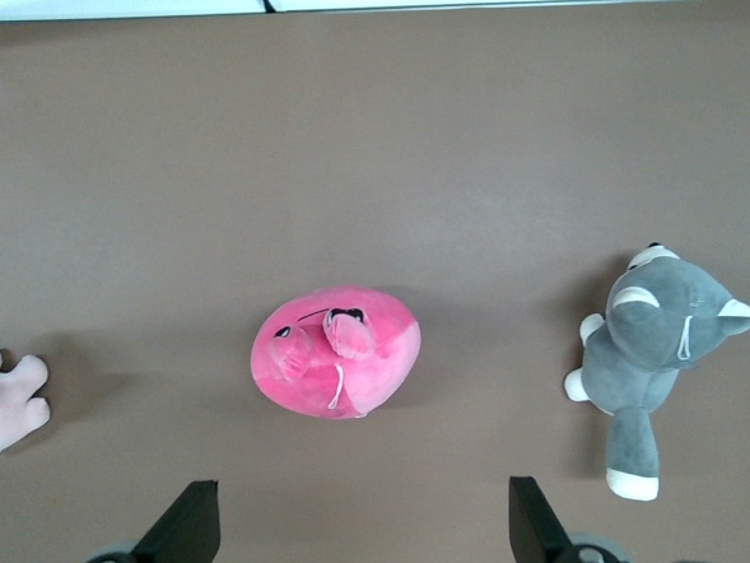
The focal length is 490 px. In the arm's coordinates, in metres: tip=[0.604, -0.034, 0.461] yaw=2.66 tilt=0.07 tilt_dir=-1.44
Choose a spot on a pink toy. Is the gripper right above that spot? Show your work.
Pink toy: at (335, 350)
Where the gripper would land: (395, 345)
Offset right in the image ≈ -0.055 m
Offset up in the image ≈ 0.000 m
Image right, in the arm's axes = (cos(yaw), sin(yaw)) = (cos(2.66), sin(2.66)) = (-0.886, 0.463)
Image up, in the arm's axes = (-sin(yaw), cos(yaw)) = (-0.463, -0.886)
Move = offset right · image right + offset up · image up = -0.055 · (-0.886, 0.463) + 0.000 · (-0.463, -0.886) = (0.049, -0.025) m
Target = tip + move = (0.604, -0.034) + (0.049, -0.025) = (0.653, -0.059) m
Length of the move = √(0.049² + (-0.025)²) = 0.055 m
Lined up (within 0.02 m)? 0.055 ≥ 0.02, so no
